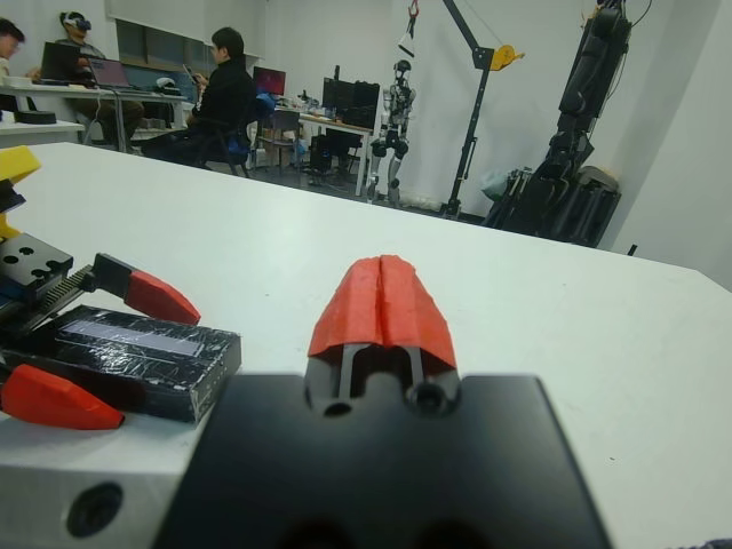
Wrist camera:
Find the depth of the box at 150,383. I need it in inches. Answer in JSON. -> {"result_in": 6.7}
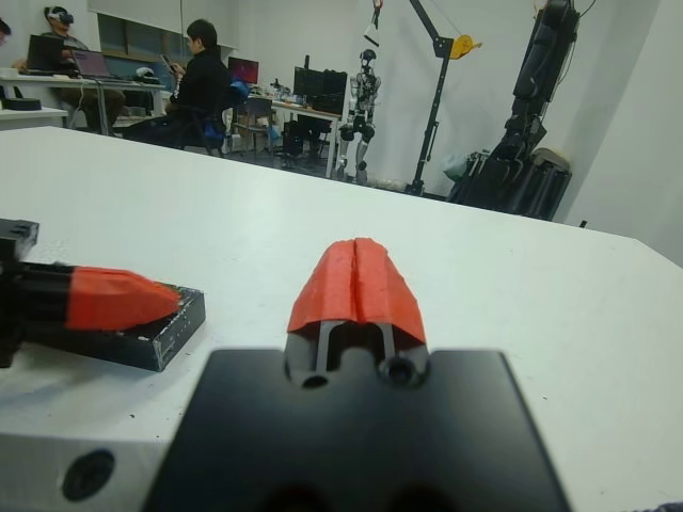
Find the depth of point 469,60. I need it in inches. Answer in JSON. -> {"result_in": 98.2}
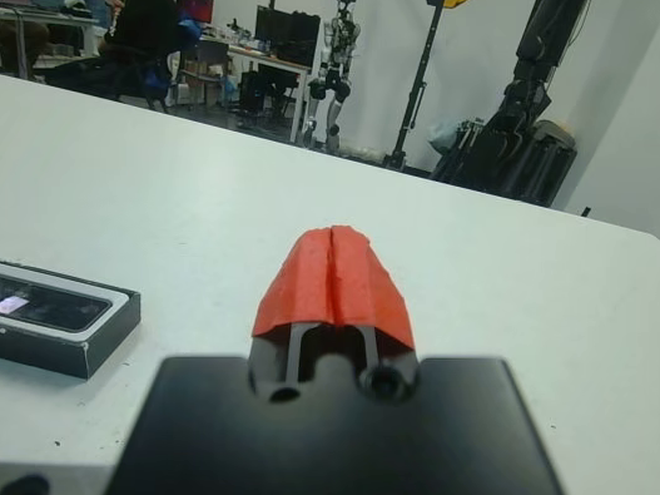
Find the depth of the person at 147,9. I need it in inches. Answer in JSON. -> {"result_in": 87.3}
